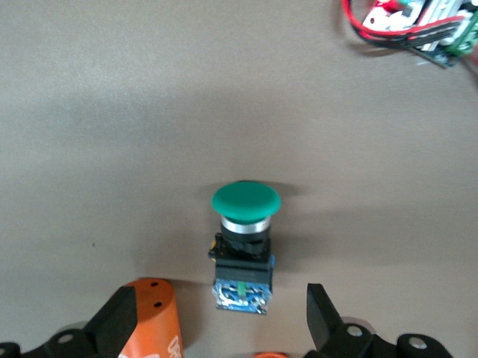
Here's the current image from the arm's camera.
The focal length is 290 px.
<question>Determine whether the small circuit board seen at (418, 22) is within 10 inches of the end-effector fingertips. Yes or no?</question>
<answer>Yes</answer>
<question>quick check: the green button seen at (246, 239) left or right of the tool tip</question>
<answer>Right</answer>
